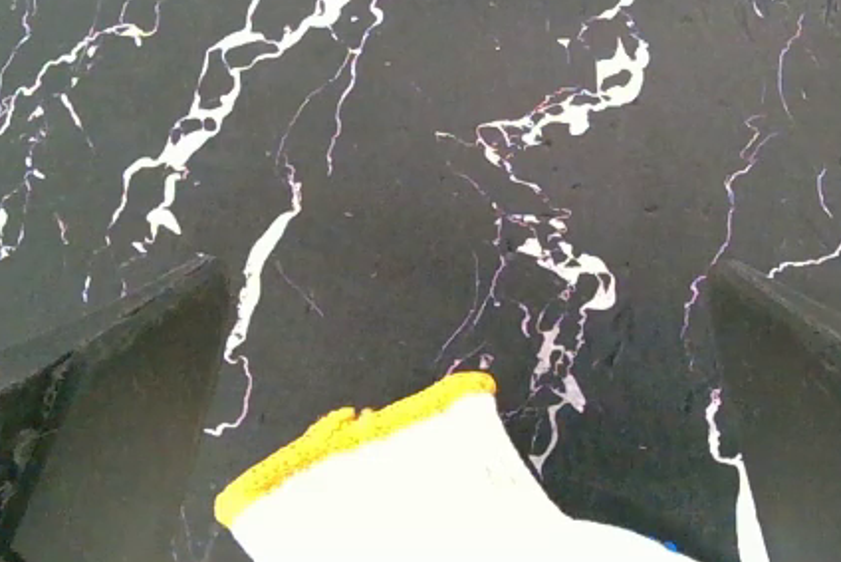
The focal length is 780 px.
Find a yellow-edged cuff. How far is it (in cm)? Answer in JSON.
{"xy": [348, 427], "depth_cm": 19.0}
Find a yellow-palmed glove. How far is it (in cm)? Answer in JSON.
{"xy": [399, 531], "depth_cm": 17.9}
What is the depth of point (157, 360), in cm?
11.7
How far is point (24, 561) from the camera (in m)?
0.083
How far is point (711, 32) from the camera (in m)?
0.255
